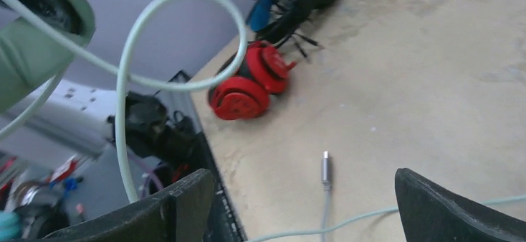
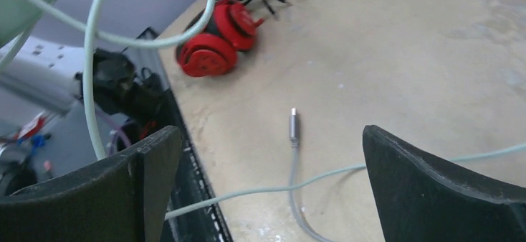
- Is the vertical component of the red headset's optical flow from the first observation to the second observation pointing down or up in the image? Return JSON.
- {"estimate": "up"}
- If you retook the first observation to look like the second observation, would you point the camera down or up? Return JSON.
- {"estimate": "down"}
